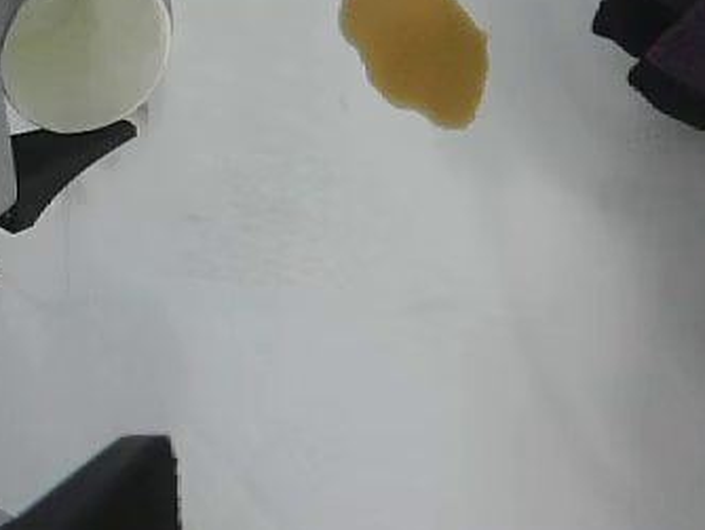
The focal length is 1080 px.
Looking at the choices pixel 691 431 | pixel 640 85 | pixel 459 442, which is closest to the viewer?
pixel 640 85

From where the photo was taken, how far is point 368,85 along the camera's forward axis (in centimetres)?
38.3

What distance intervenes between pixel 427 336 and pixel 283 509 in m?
0.118

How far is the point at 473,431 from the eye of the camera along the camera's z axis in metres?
0.370

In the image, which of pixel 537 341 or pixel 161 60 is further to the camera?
pixel 161 60

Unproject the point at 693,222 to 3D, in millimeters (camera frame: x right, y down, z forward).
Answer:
(97, -12, 300)

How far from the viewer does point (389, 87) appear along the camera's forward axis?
0.373 m

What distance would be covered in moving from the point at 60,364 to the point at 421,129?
0.899ft

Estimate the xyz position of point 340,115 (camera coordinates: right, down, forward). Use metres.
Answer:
(-0.004, -0.055, 0.394)

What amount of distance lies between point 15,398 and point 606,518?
371mm

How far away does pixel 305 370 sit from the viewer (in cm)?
42.9

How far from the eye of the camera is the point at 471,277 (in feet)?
1.184

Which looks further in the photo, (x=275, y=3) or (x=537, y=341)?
(x=275, y=3)

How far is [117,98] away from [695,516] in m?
0.284

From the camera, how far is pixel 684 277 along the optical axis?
303 millimetres

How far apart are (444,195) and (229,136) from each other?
11.5cm

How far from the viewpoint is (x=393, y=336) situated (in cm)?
39.1

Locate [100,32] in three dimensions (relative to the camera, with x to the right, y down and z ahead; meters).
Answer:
(-0.102, -0.095, 0.453)

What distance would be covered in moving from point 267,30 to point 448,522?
0.195 metres

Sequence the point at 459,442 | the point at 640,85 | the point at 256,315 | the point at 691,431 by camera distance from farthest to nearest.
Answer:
the point at 256,315 → the point at 459,442 → the point at 691,431 → the point at 640,85

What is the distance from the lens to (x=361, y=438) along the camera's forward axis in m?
0.410

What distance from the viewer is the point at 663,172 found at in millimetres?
304
